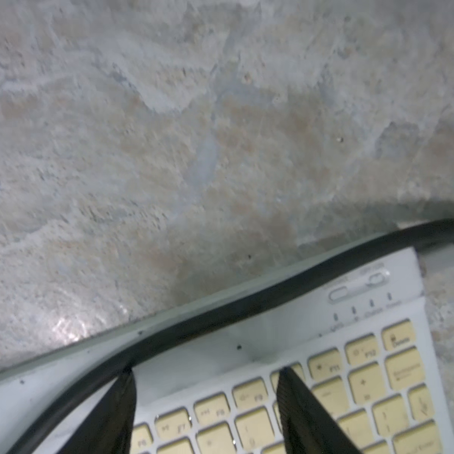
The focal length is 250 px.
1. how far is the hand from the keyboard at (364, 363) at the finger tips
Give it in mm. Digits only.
75
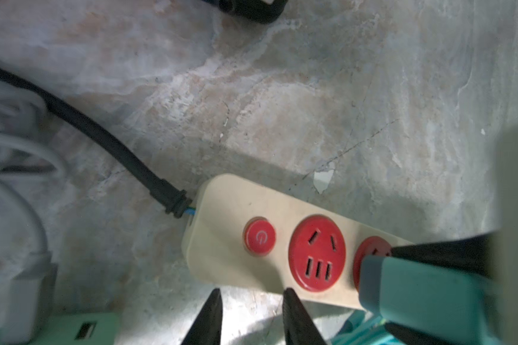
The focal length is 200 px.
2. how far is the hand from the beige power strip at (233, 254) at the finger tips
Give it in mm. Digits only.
20
